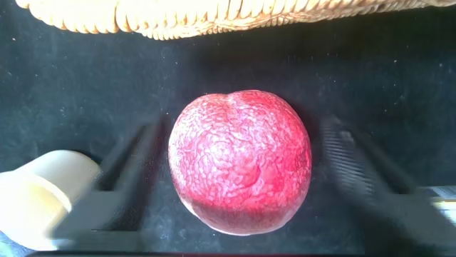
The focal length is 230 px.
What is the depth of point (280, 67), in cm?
12.4
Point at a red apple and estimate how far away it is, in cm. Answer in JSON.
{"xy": [239, 153], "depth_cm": 8.0}
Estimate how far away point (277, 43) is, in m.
0.120
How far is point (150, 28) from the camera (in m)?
0.067
